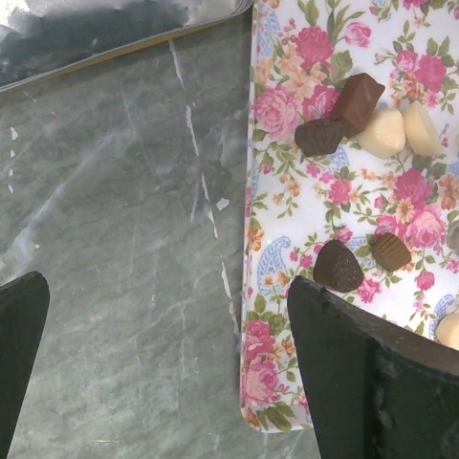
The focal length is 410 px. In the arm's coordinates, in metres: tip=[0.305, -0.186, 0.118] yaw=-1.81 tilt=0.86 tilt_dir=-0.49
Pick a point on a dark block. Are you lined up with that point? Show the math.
Dark block: pixel (357, 100)
Spot straight below the gripper: (124, 250)
Gap right in the picture ≈ 0.142 m
Gap up in the picture ≈ 0.094 m
Picture right, in the arm's axes = (cos(yaw), sin(yaw)) = (cos(-1.81), sin(-1.81)) = (-0.237, -0.972)
Picture up, in the arm's axes = (-sin(yaw), cos(yaw)) = (0.972, -0.237)
Move = gap right × picture right + gap up × picture up = 0.142 × (-0.237, -0.972) + 0.094 × (0.972, -0.237) = (0.058, -0.160) m
Goal = tip + move = (0.305, -0.186) + (0.058, -0.160) = (0.363, -0.346) m
Length of the move = √(0.058² + (-0.160)²) = 0.170 m
Lined up (within 0.02 m)? 0.170 ≥ 0.02, so no
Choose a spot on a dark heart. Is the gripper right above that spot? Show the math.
Dark heart: pixel (338, 267)
Spot straight below the gripper: (124, 250)
Gap right in the picture ≈ 0.136 m
Gap up in the picture ≈ -0.011 m
Picture right, in the arm's axes = (cos(yaw), sin(yaw)) = (cos(-1.81), sin(-1.81)) = (-0.237, -0.972)
Picture up, in the arm's axes = (-sin(yaw), cos(yaw)) = (0.972, -0.237)
Move = gap right × picture right + gap up × picture up = 0.136 × (-0.237, -0.972) + (-0.011) × (0.972, -0.237) = (-0.043, -0.130) m
Goal = tip + move = (0.305, -0.186) + (-0.043, -0.130) = (0.262, -0.316) m
Length of the move = √((-0.043)² + (-0.130)²) = 0.137 m
Lined up (within 0.02 m)? 0.137 ≥ 0.02, so no
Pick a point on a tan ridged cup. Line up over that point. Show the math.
Tan ridged cup: pixel (390, 251)
Spot straight below the gripper: (124, 250)
Gap right in the picture ≈ 0.175 m
Gap up in the picture ≈ -0.001 m
Picture right, in the arm's axes = (cos(yaw), sin(yaw)) = (cos(-1.81), sin(-1.81)) = (-0.237, -0.972)
Picture up, in the arm's axes = (-sin(yaw), cos(yaw)) = (0.972, -0.237)
Move = gap right × picture right + gap up × picture up = 0.175 × (-0.237, -0.972) + (-0.001) × (0.972, -0.237) = (-0.042, -0.170) m
Goal = tip + move = (0.305, -0.186) + (-0.042, -0.170) = (0.263, -0.356) m
Length of the move = √((-0.042)² + (-0.170)²) = 0.175 m
Lined up to begin with (within 0.02 m)? 0.175 ≥ 0.02, so no
